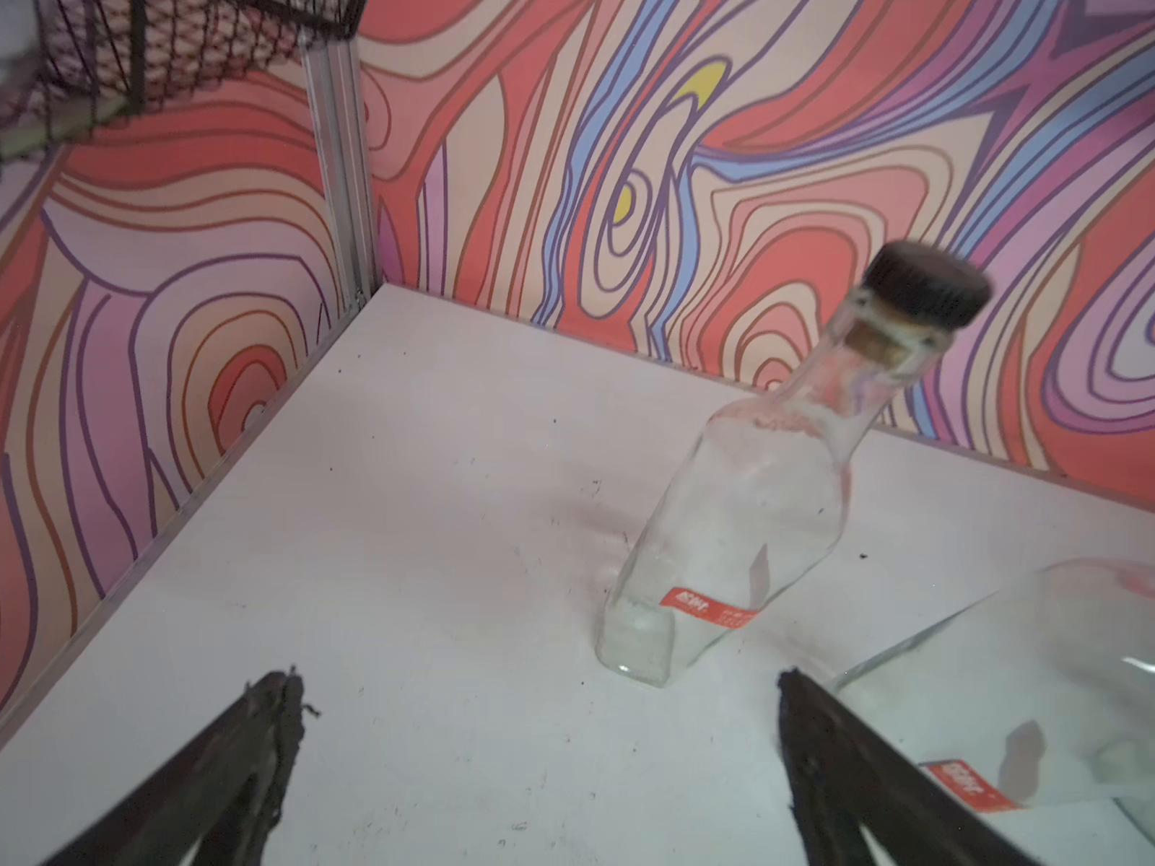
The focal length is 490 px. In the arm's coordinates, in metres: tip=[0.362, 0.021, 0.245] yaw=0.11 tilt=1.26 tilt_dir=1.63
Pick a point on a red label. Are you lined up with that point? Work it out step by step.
Red label: at (681, 600)
Going straight down, the gripper lands at: (455, 849)
Error right in the image: about 0.090 m
Error up in the image: about 0.074 m
Image right, in the arm's axes = (cos(yaw), sin(yaw)) = (cos(0.11), sin(0.11)) = (0.994, 0.110)
Image up, in the arm's axes = (-sin(yaw), cos(yaw)) = (-0.110, 0.994)
Move = error right * image right + error up * image up = 0.090 * (0.994, 0.110) + 0.074 * (-0.110, 0.994) = (0.081, 0.083) m
Goal = tip + move = (0.362, 0.021) + (0.081, 0.083) = (0.443, 0.104) m
Distance to move = sqrt(0.081^2 + 0.083^2) = 0.116 m
Lined up (within 0.02 m)? 0.116 >= 0.02, so no
